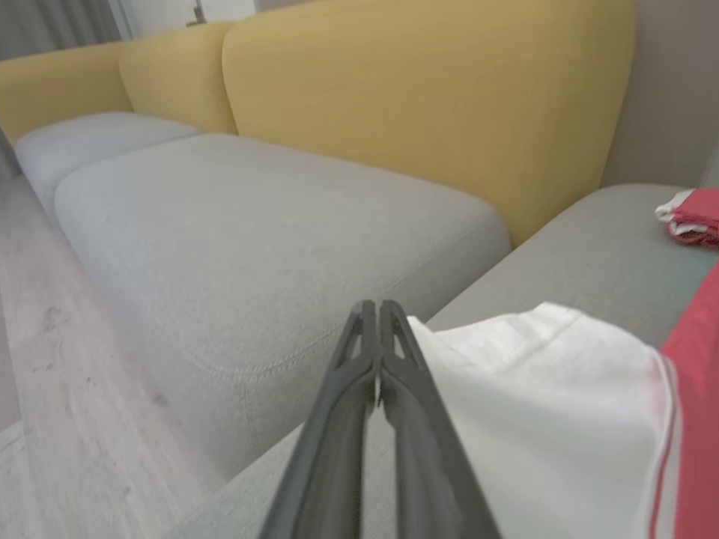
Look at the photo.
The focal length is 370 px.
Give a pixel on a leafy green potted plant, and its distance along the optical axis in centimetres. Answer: This image doesn't seem to have a leafy green potted plant in it.
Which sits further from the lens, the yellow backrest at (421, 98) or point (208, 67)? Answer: Point (208, 67).
